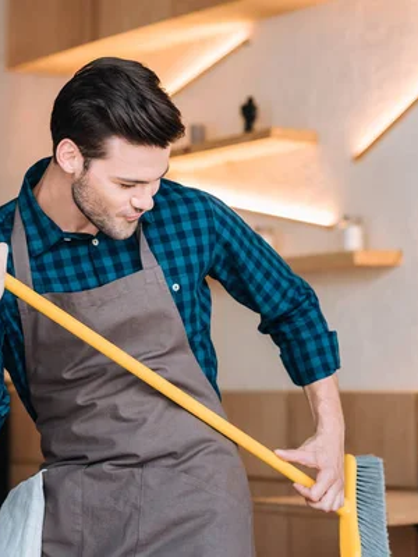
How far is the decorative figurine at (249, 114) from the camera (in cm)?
411.7
